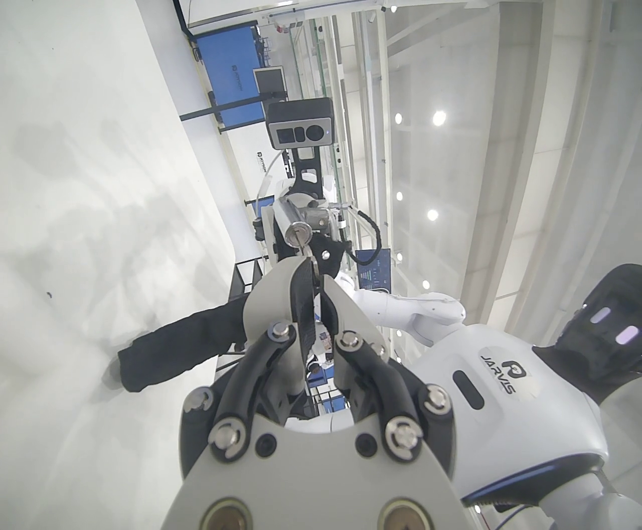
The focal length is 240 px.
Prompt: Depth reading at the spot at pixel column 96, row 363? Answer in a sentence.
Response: I'd estimate 0.18 m.

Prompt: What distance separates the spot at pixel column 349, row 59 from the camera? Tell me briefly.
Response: About 4.55 m.

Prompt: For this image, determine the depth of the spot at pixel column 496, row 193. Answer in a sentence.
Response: Its depth is about 3.78 m.

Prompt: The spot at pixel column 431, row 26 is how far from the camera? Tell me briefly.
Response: 3.57 m.

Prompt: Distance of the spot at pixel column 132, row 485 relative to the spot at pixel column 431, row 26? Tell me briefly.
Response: 5.79 m or so.

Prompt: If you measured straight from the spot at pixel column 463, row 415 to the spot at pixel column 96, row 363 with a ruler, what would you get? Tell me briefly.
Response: Around 0.47 m.

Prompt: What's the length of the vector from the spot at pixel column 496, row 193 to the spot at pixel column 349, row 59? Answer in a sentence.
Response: That's roughly 3.80 m.

